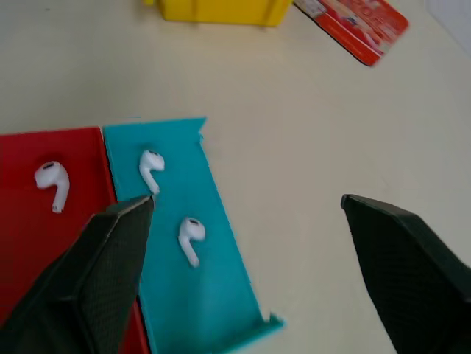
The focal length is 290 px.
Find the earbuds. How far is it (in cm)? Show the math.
Position in the image: (189, 233)
Edges: (187, 259), (194, 219)
Size in the image = √((194 - 187)² + (259 - 219)²) = 41 px
Physical size ≈ 2.8 cm
Distance = focal length · physical size / size in the image = 290 · 2.8 / 41 = 19.8 cm
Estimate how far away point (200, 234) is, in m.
0.20
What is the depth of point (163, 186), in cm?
21.6
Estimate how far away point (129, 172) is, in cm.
21.0
